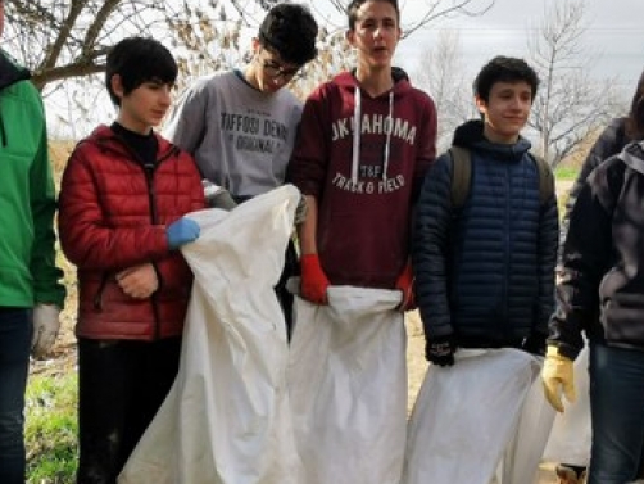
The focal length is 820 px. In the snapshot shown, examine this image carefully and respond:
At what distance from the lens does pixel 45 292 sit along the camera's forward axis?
8.03 feet

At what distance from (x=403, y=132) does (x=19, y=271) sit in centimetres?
134

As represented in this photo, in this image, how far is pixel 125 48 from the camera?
7.89 ft

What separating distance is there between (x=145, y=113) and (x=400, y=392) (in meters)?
1.27

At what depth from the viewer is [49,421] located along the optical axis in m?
4.10

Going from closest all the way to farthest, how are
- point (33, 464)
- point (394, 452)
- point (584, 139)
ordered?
point (394, 452) < point (33, 464) < point (584, 139)

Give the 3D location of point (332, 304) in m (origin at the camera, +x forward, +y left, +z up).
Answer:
(2.80, -0.03, -0.22)

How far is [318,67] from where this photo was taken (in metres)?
5.57

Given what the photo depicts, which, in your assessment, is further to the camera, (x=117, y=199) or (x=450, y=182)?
(x=450, y=182)

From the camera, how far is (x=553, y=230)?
294cm

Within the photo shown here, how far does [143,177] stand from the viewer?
2440 mm

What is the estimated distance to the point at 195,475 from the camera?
240cm

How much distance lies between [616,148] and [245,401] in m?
1.83

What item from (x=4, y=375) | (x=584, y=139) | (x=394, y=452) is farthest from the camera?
(x=584, y=139)

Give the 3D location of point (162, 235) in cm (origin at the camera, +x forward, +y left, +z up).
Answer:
(234, 46, 2)

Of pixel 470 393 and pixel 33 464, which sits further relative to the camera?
pixel 33 464

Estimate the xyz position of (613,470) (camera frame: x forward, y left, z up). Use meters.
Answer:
(2.68, -0.93, -0.74)

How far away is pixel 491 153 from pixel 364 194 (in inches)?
17.7

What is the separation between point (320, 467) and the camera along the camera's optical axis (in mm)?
2730

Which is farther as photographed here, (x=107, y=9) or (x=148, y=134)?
(x=107, y=9)

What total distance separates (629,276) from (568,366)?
0.35m

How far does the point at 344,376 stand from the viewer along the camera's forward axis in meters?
2.83

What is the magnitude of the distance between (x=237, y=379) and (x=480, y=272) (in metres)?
0.93
